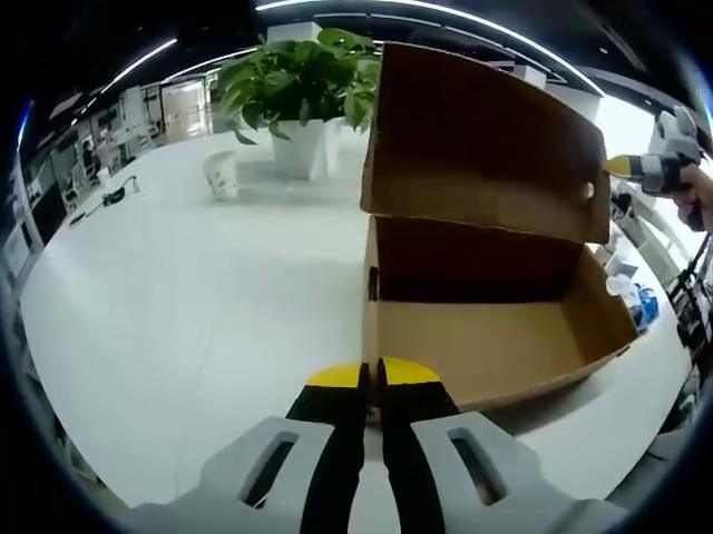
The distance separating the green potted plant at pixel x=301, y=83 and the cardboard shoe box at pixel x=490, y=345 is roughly 45.3cm.
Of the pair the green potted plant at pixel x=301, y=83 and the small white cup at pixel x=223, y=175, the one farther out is the small white cup.
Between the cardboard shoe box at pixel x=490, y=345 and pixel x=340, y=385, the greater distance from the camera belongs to the cardboard shoe box at pixel x=490, y=345.
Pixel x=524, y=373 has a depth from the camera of 17.9cm.
